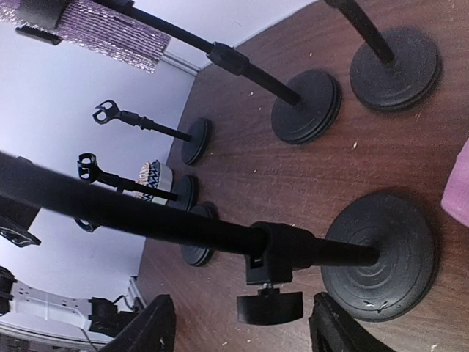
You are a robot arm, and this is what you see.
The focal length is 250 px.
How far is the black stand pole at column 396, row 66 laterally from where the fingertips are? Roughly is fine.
16 cm right.
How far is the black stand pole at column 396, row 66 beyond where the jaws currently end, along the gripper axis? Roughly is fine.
About 16 cm.
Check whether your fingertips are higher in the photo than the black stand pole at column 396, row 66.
No.
